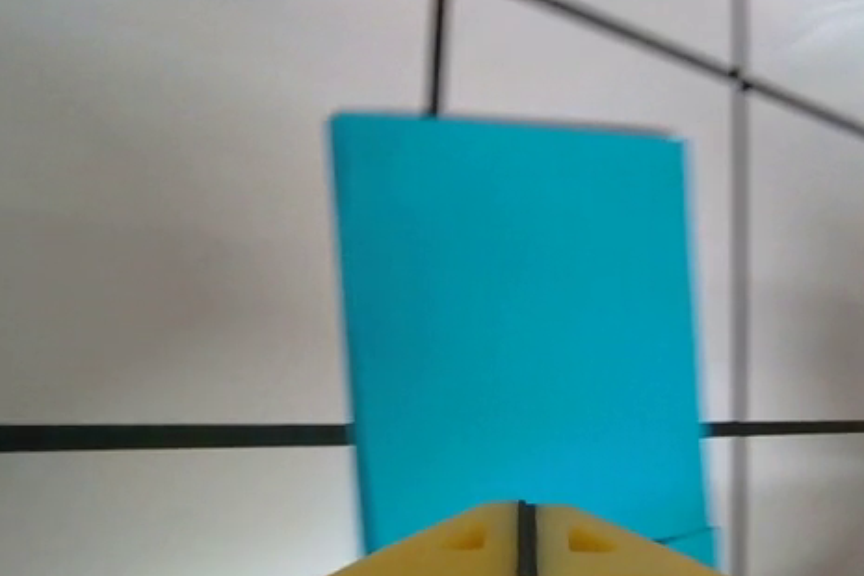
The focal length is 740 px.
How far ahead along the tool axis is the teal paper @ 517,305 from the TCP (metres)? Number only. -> 0.072
